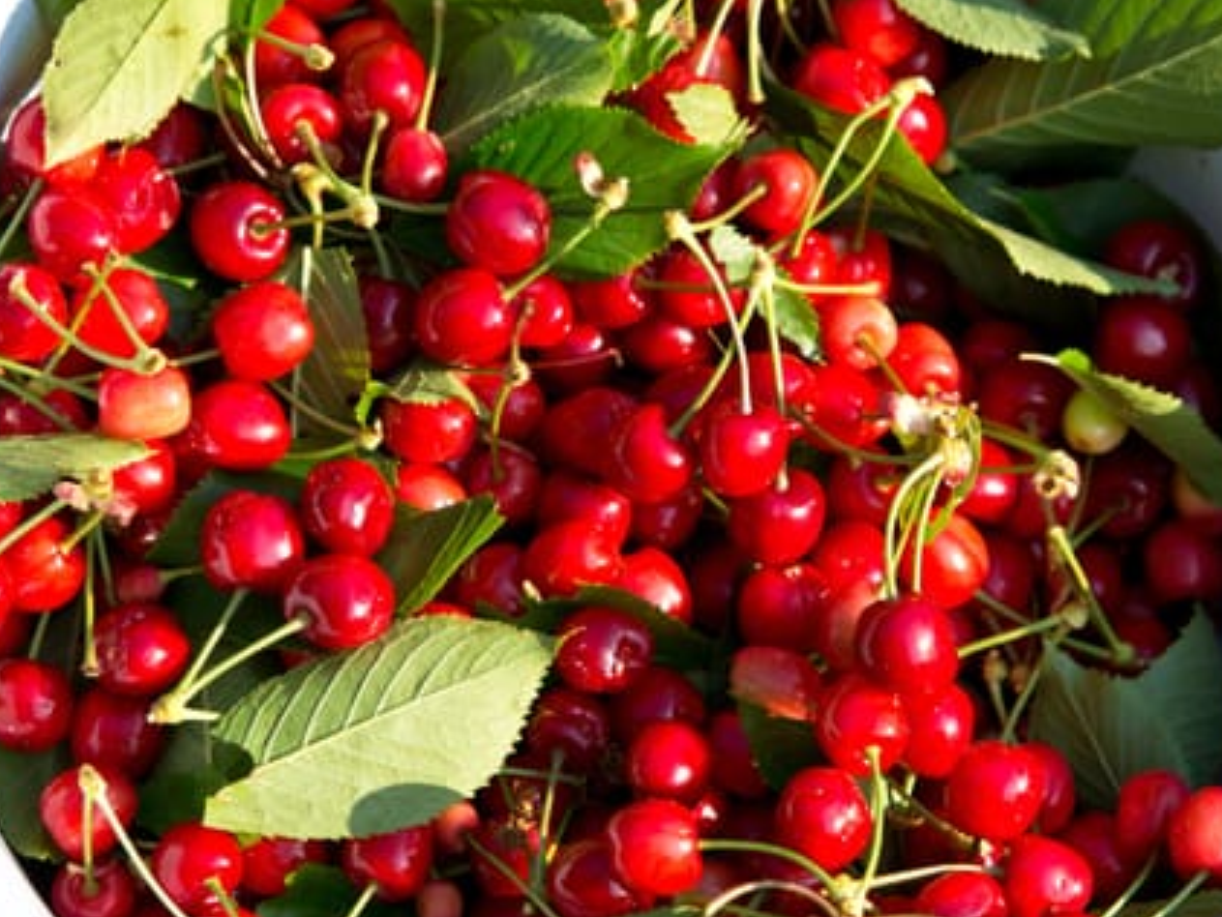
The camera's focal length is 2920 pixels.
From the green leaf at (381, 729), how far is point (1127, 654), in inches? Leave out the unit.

5.9

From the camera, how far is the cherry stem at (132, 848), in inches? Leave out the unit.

20.1

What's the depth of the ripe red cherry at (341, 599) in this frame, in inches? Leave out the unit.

20.6

